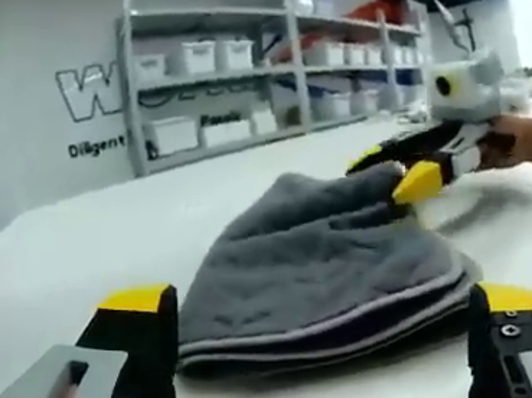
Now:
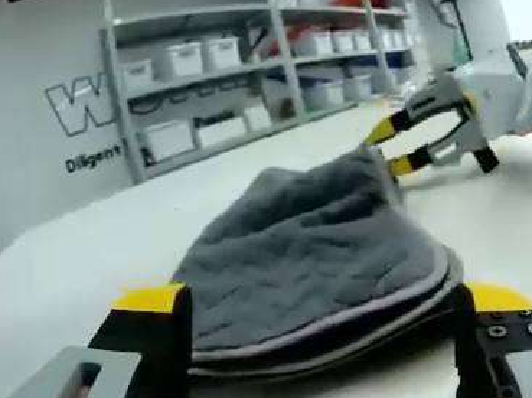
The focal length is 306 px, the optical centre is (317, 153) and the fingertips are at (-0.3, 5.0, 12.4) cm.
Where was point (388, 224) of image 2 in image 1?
[411, 229]
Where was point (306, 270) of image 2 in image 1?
[337, 267]
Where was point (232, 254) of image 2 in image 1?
[262, 250]
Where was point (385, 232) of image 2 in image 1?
[408, 236]
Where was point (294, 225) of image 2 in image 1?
[323, 226]
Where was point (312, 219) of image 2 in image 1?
[339, 222]
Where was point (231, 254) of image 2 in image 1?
[261, 250]
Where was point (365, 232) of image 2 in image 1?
[389, 236]
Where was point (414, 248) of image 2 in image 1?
[434, 250]
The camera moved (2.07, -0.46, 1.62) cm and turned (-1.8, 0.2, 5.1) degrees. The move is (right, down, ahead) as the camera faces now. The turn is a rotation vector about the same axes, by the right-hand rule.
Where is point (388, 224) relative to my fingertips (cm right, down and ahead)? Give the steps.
Same point in image 1: (411, 229)
Lens distortion: too large to triangulate
Estimated depth ≈ 18.5 cm
Right of the camera ≈ 4.4 cm
Down from the camera ≈ 4.4 cm
From the fingertips = (right, down, depth) - fingertips = (4.4, 4.4, 18.5) - (-0.3, 5.0, 12.4) = (4.7, -0.6, 6.1) cm
Is that point where the fingertips would close? no
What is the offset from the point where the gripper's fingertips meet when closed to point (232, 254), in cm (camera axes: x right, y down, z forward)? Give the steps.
Same point in image 1: (262, 250)
Lens distortion: too large to triangulate
Estimated depth ≈ 20.1 cm
Right of the camera ≈ -6.0 cm
Down from the camera ≈ 7.1 cm
From the fingertips = (right, down, depth) - fingertips = (-6.0, 7.1, 20.1) - (-0.3, 5.0, 12.4) = (-5.7, 2.1, 7.7) cm
Is that point where the fingertips would close? no
